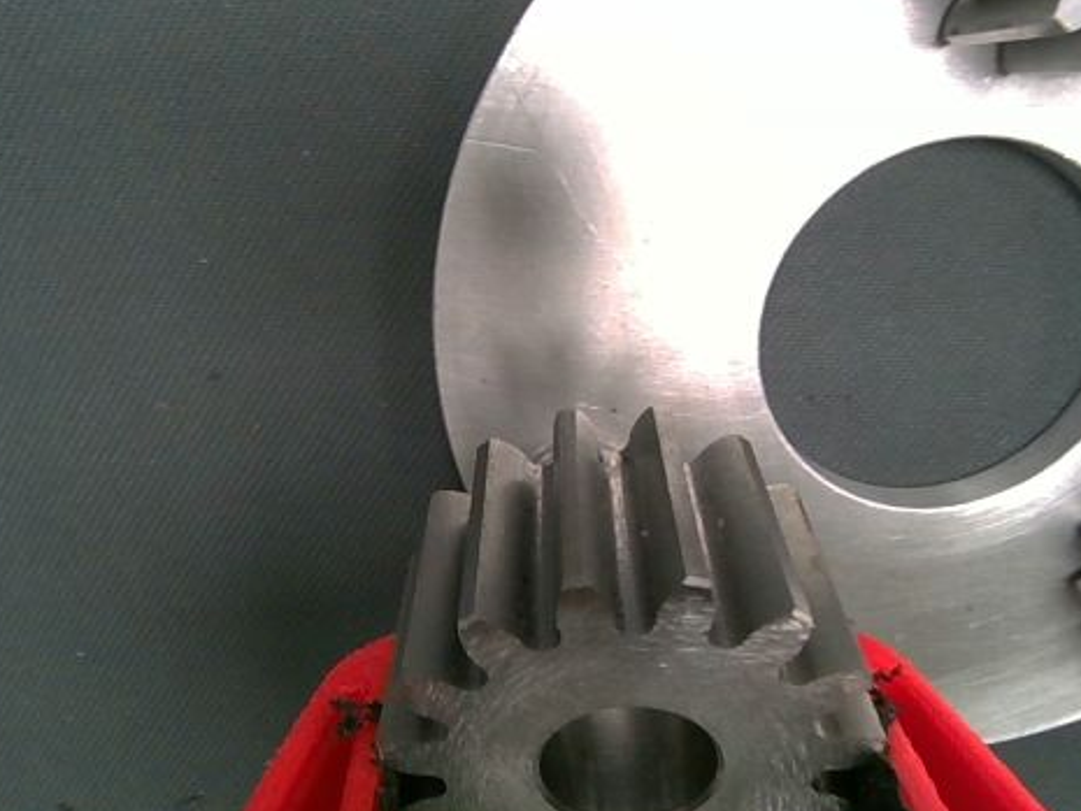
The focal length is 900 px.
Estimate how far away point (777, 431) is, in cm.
12.3
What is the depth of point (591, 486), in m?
0.079
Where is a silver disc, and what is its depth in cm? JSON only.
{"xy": [721, 59], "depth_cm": 10.5}
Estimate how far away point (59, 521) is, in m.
0.138
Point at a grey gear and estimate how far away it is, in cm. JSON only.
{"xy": [628, 686], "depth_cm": 7.1}
